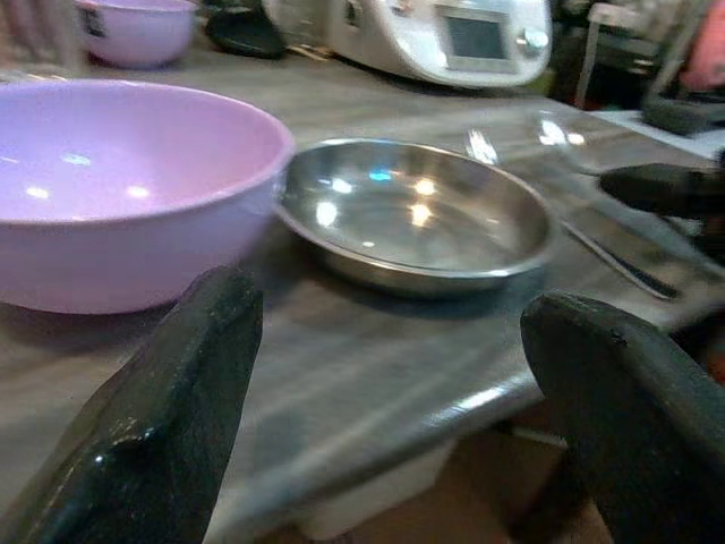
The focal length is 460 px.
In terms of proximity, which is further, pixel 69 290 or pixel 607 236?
pixel 607 236

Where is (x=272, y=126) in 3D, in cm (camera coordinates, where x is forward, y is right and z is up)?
(22.1, -4.5, 7.0)

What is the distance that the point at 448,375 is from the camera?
0.618 feet

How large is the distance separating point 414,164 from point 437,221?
0.045 m

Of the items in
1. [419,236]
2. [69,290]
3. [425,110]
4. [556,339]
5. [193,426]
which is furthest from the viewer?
[425,110]

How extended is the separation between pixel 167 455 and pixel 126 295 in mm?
107

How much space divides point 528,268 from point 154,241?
0.512 ft

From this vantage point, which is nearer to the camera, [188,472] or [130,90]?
[188,472]

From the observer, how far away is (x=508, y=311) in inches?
8.95

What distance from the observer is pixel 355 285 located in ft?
0.738

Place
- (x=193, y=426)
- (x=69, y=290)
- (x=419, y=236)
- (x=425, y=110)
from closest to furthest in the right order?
(x=193, y=426)
(x=69, y=290)
(x=419, y=236)
(x=425, y=110)

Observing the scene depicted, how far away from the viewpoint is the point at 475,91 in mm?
612

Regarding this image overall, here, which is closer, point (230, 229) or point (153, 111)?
point (230, 229)

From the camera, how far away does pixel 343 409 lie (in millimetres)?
168

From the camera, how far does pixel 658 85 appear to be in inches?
29.44

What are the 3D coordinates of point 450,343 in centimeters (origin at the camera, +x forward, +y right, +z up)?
(20.3, 3.8, -3.2)

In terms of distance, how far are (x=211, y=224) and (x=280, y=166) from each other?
4.6 cm

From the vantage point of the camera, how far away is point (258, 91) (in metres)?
0.473

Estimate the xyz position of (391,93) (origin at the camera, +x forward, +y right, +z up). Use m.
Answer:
(0.544, 0.031, 0.211)

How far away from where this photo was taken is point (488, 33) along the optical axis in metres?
0.591

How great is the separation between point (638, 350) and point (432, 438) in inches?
4.28

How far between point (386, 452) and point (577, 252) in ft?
0.636

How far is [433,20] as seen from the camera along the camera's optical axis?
0.554 m
